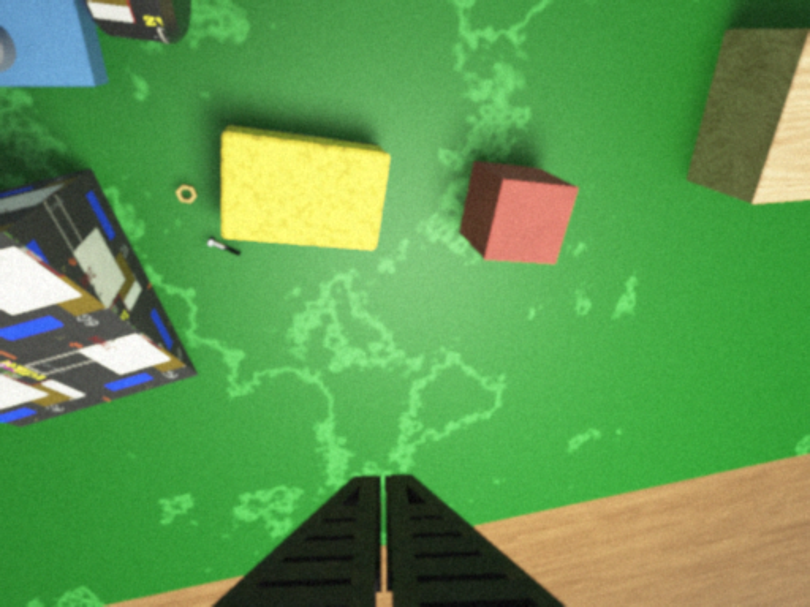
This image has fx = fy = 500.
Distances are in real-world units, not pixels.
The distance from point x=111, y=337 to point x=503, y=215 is 237mm.
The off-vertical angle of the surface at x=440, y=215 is 90 degrees.
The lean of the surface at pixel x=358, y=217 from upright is 90 degrees.
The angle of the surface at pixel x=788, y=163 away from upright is 90 degrees.
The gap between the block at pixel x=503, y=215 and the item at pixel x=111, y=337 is 206mm.
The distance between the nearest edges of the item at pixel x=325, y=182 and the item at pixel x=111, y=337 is 59mm.
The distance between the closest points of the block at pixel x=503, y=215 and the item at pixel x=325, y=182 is 64mm.
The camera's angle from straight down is 31 degrees.
